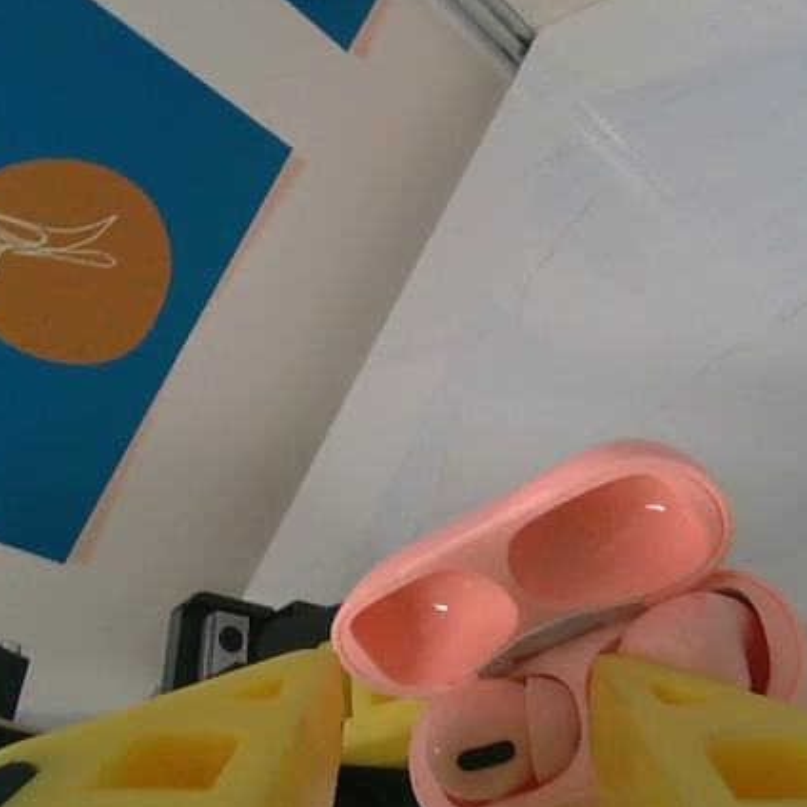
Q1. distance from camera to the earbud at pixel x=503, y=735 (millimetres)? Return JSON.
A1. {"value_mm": 101}

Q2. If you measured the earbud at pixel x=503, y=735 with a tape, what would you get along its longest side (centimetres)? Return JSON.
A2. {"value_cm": 2.2}

